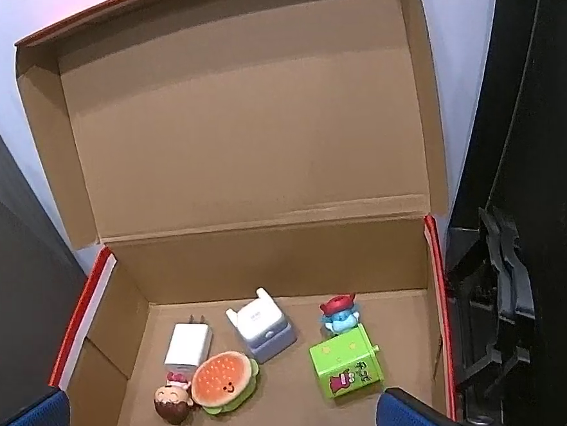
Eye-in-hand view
[request] How wide does the hand have to open to take the green container? Give it in centimetres. A rough figure will do. Digits only.
[reply] 5
[request] Between the box lid located at (266, 87) and the green container located at (344, 360), what's the distance? Give it in centimetres. A rough figure will do. Digits only.
[reply] 23
